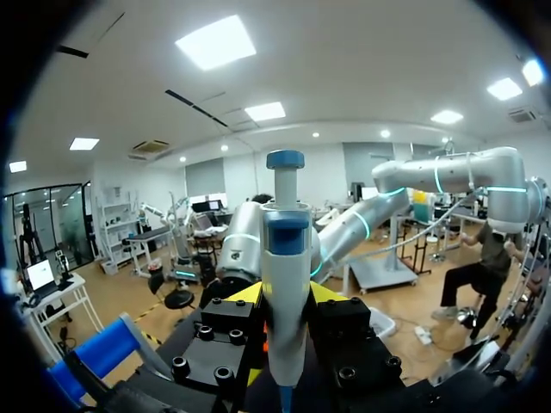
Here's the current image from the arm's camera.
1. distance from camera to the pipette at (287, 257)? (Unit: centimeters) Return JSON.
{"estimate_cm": 8.6}
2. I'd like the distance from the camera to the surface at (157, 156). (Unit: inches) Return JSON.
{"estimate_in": 146.7}
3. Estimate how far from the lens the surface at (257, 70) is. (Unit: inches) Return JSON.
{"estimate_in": 60.5}
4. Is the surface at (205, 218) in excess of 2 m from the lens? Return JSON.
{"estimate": true}
